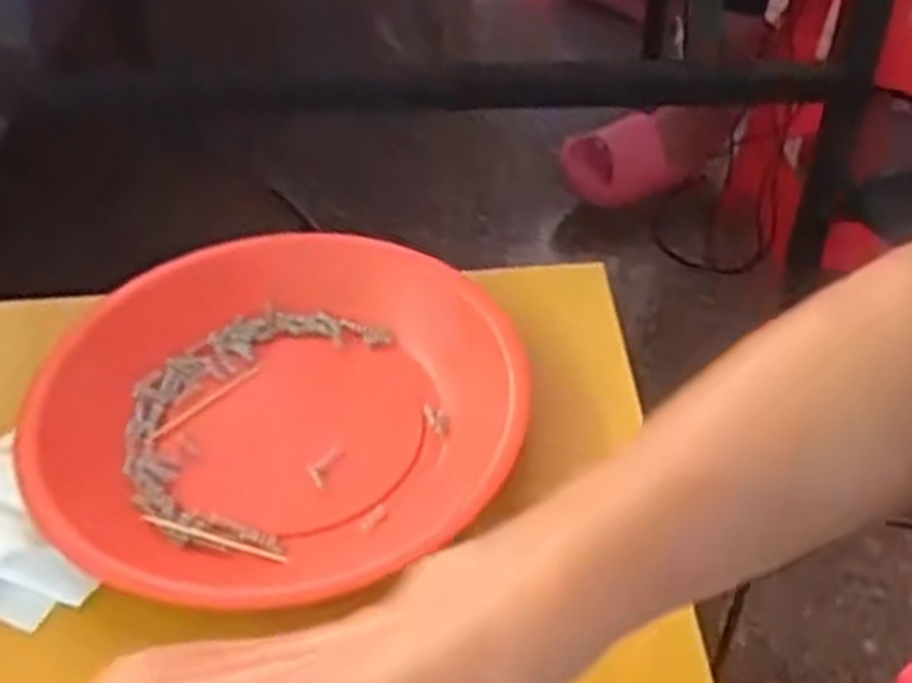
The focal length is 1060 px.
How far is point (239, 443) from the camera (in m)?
0.43
